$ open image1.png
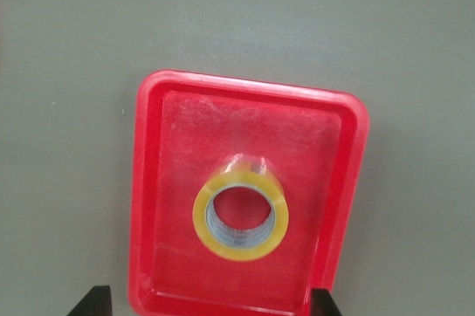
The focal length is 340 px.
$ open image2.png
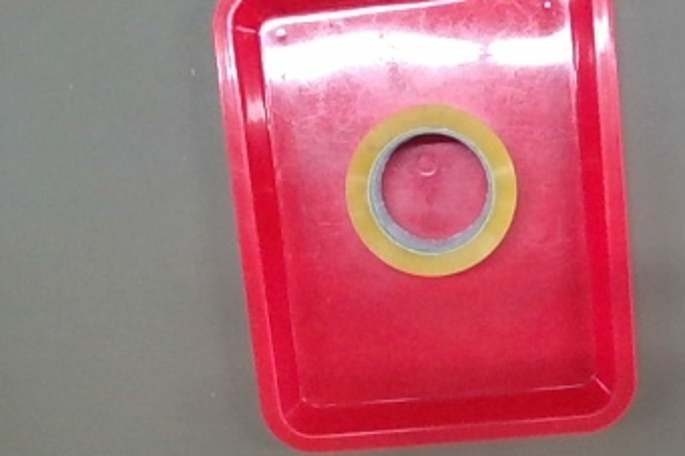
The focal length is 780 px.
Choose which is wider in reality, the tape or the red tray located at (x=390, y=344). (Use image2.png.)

The red tray

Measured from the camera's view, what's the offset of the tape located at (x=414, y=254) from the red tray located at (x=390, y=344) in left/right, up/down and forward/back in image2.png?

Right: 19 mm, then up: 67 mm, then back: 58 mm

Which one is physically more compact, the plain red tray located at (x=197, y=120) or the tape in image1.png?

The tape

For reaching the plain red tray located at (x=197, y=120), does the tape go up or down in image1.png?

Up

